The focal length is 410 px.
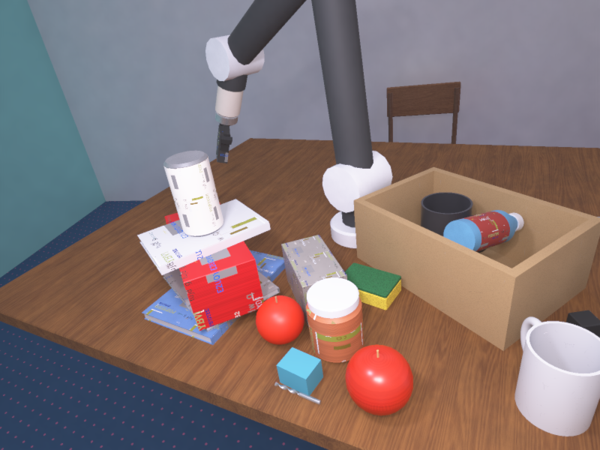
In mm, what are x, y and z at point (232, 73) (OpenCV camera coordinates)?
(-149, -338, 904)

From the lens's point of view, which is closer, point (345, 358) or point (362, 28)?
point (345, 358)

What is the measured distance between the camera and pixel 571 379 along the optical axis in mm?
391

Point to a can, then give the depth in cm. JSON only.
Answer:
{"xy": [194, 193], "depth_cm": 60.1}

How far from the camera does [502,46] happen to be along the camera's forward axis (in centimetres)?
243.8

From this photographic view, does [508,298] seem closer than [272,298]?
Yes

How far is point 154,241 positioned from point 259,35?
453mm

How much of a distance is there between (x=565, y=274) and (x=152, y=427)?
1560 mm

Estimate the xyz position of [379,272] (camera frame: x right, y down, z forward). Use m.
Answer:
(0.131, 0.078, 0.666)

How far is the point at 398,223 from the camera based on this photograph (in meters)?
0.626

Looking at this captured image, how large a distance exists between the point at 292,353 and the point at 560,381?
298mm

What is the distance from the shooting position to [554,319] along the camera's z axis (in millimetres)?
573

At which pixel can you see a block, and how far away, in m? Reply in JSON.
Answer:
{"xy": [300, 371], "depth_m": 0.506}

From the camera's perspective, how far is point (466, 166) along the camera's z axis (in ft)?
3.523

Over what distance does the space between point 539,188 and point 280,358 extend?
28.20 inches

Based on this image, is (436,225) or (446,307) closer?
(446,307)

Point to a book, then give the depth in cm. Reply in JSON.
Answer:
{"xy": [191, 249], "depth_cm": 60.9}

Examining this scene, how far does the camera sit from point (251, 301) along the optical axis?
2.032 feet

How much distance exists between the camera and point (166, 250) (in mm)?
615

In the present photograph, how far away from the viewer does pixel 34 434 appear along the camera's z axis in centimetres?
161.5
